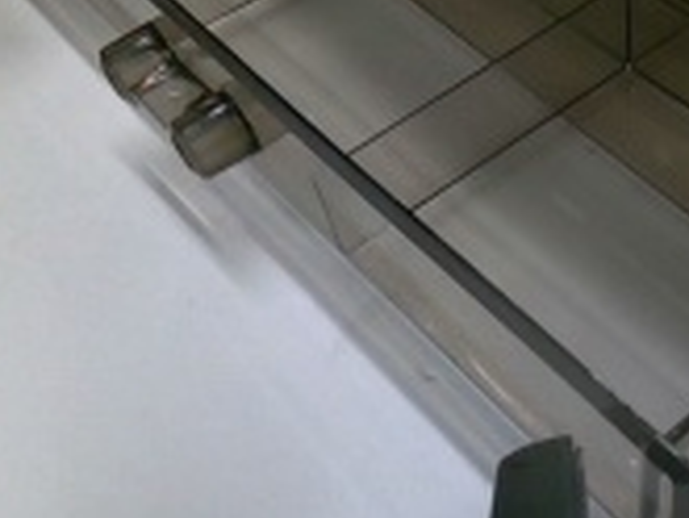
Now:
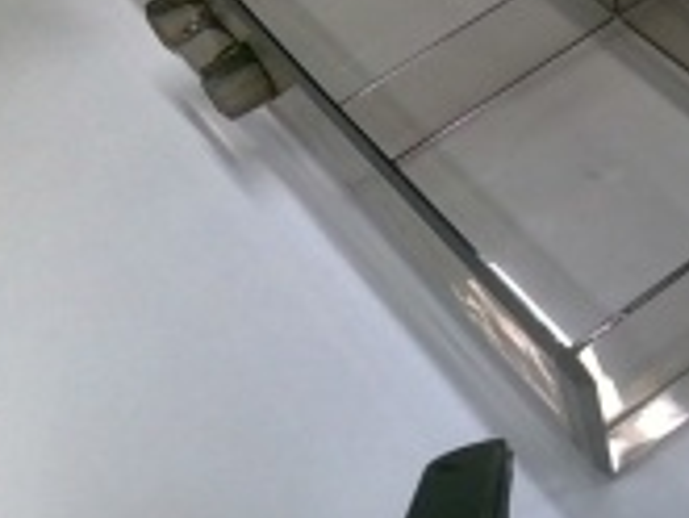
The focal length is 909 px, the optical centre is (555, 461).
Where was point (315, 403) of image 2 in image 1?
out of view
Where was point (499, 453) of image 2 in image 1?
on the gripper
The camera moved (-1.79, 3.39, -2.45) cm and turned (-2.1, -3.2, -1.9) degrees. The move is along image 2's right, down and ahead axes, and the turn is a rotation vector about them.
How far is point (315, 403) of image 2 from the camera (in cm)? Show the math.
Same point in image 1: out of view, so can't triangulate
Estimated depth ≈ 15.2 cm
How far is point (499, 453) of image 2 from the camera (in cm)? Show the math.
Same point in image 1: it moves with the camera, so can't triangulate
Estimated depth ≈ 9.7 cm
